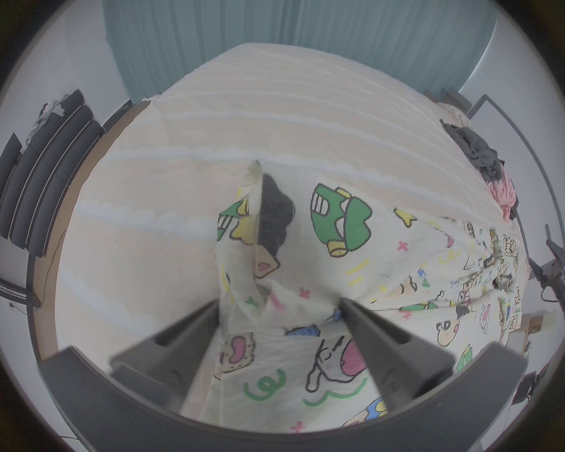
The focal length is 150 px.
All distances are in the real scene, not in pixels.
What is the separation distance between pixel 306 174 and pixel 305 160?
1.7cm

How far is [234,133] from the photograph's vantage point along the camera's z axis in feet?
0.469

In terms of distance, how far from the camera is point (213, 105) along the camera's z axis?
0.167m

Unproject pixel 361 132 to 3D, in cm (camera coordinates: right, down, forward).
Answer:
(10.7, -12.6, 17.1)

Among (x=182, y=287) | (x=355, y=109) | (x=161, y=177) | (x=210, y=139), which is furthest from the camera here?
(x=355, y=109)

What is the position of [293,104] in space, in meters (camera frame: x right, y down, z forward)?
(0.018, -0.174, 0.181)

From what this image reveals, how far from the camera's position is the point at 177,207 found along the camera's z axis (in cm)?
10.5

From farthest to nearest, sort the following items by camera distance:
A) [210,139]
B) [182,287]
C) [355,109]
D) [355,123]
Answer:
[355,109], [355,123], [210,139], [182,287]

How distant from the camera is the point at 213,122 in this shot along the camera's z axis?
15.0 cm

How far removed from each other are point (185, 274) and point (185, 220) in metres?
0.039

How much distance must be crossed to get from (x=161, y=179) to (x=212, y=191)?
56 mm

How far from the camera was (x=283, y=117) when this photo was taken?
163mm

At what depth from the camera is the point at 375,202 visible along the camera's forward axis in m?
0.125

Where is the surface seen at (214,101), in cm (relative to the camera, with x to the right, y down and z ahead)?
(-9.9, -18.3, 17.4)

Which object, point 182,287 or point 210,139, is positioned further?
point 210,139

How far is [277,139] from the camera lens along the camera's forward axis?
0.473 feet

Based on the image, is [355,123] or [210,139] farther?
[355,123]

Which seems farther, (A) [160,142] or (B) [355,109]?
(B) [355,109]

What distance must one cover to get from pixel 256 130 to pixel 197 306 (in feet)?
0.555

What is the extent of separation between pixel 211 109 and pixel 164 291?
21.5 cm

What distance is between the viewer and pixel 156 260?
0.286ft

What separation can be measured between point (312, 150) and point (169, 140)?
6.28 inches

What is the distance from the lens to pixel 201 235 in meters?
0.098
